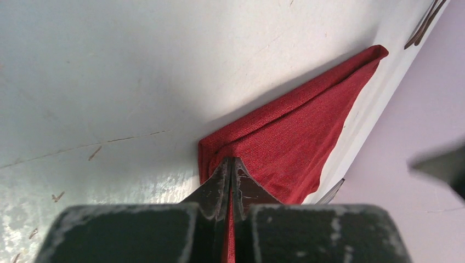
Question: Given the gripper's current pointing direction, how far ahead of the fingertips is the cloth at pixel (281, 139)?
Answer: 3.5 centimetres

Question: I need to line up with the cloth at pixel (281, 139). How far sideways?
Answer: right: 4.0 centimetres

